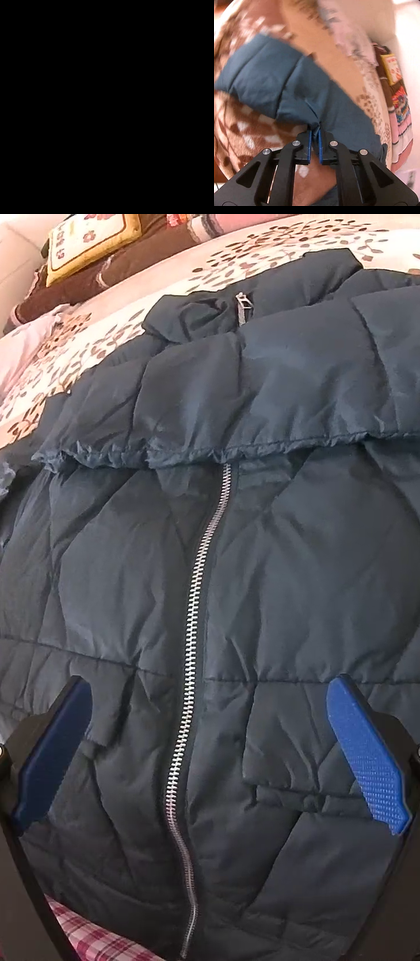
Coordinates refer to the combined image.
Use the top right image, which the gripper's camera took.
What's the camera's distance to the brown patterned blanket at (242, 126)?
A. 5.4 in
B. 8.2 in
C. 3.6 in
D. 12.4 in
C. 3.6 in
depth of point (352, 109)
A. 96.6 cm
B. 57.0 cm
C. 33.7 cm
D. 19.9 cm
D. 19.9 cm
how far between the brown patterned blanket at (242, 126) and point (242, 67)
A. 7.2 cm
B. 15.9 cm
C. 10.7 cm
A. 7.2 cm
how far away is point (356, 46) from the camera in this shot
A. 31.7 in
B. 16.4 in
B. 16.4 in
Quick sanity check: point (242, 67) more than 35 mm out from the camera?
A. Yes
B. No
A. Yes
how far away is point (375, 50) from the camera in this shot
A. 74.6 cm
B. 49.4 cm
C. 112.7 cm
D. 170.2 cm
A. 74.6 cm
